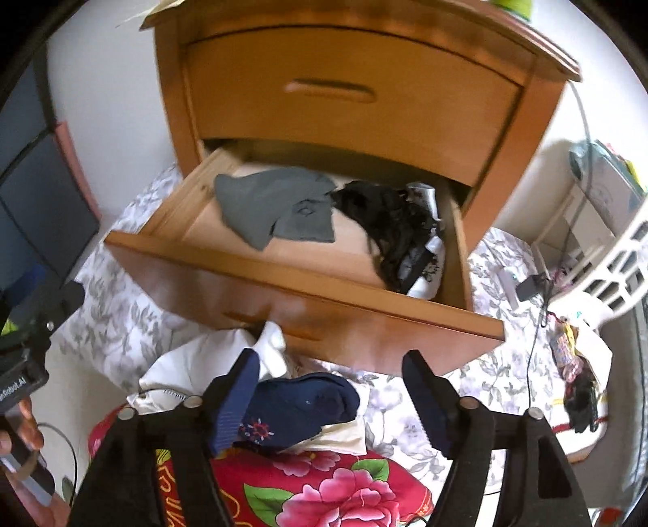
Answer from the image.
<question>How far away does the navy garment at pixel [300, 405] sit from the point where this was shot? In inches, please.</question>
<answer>It's 8.8 inches away.</answer>
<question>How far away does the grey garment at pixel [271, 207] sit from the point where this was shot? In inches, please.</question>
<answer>It's 11.1 inches away.</answer>
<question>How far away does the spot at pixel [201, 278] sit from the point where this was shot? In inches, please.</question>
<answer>It's 7.0 inches away.</answer>
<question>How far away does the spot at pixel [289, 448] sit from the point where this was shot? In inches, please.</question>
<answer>It's 9.3 inches away.</answer>
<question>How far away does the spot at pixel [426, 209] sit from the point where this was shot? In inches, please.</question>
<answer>It's 11.5 inches away.</answer>
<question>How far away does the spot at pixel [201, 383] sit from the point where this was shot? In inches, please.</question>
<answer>It's 9.7 inches away.</answer>
